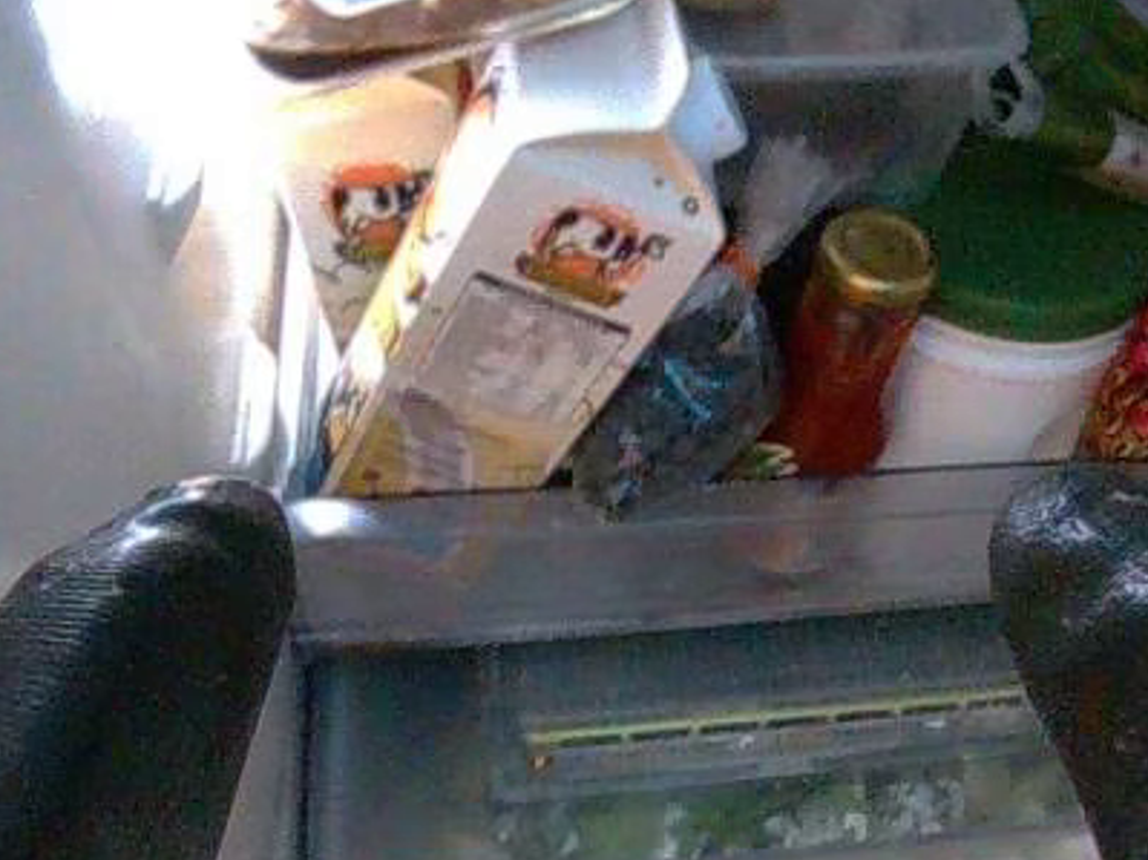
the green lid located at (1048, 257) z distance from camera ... 39.0cm
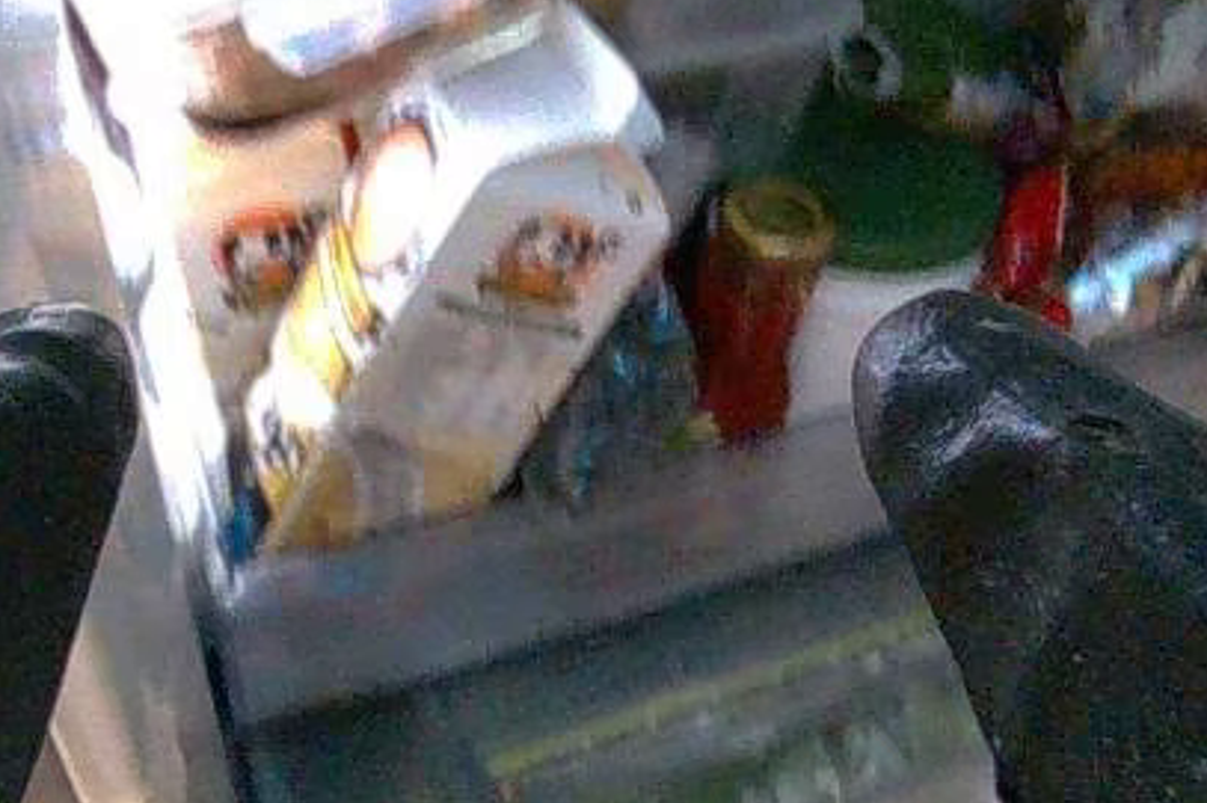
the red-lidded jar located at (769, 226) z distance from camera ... 39.6cm
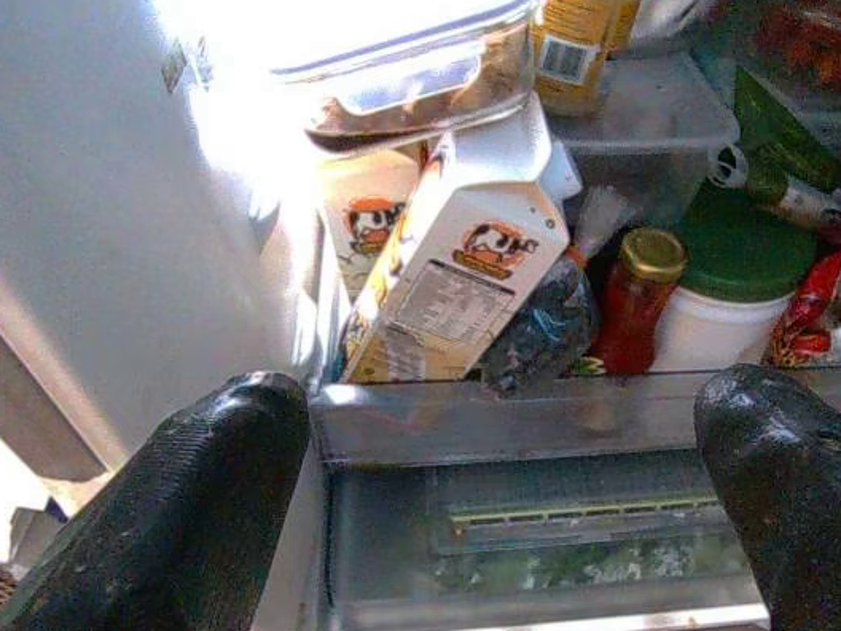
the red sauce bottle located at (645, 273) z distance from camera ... 35.7cm
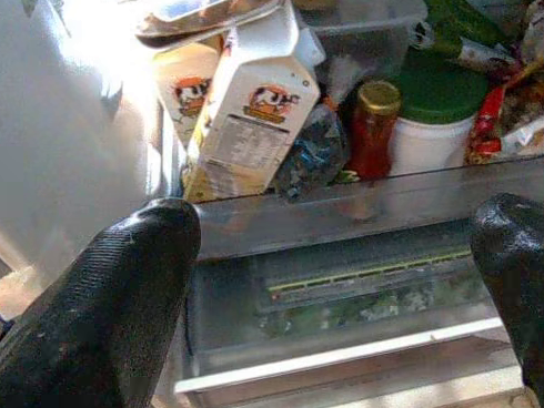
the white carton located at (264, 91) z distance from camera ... 33.0cm
